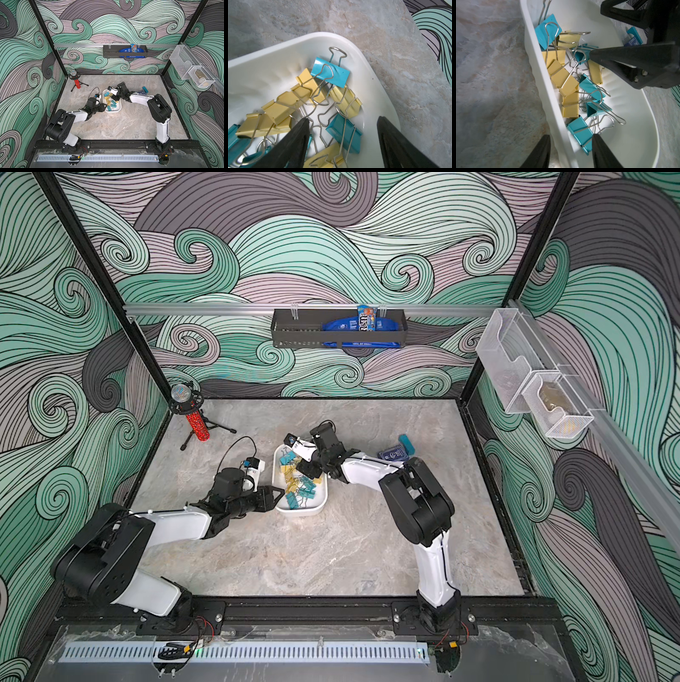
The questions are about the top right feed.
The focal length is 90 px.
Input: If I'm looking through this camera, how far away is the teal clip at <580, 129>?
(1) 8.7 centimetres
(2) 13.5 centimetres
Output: 2
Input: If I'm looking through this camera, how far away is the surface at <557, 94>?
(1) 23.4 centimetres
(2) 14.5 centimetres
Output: 2
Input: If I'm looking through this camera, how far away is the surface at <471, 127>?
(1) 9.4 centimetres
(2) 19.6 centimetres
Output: 1
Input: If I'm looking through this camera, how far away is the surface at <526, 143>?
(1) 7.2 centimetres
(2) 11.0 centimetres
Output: 2
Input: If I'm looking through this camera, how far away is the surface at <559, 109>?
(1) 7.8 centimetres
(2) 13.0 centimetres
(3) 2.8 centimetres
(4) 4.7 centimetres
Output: 1
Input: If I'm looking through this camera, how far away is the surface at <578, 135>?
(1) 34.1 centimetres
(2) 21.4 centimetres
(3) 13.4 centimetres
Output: 3
